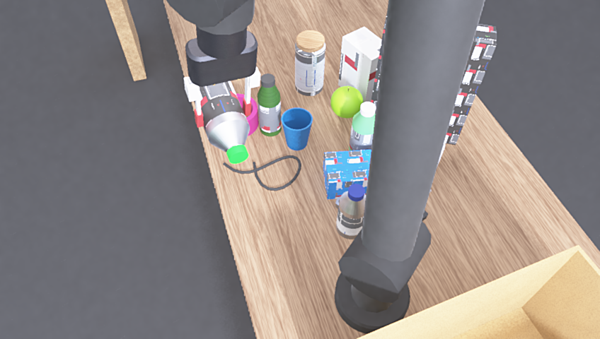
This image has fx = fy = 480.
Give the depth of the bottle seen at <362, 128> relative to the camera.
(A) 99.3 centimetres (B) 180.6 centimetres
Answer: A
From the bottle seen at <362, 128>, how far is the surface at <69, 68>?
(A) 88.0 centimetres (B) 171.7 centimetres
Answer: B
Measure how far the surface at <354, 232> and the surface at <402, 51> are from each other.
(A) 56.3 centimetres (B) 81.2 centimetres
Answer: A
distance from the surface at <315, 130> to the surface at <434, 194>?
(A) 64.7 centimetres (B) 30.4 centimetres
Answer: B
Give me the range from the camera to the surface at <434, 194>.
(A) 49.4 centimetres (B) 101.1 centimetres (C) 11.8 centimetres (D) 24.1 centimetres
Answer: B
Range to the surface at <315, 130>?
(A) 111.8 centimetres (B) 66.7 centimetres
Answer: A
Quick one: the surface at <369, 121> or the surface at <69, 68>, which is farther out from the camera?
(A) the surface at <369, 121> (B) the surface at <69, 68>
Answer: B
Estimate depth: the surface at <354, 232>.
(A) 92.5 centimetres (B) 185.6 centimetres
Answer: A
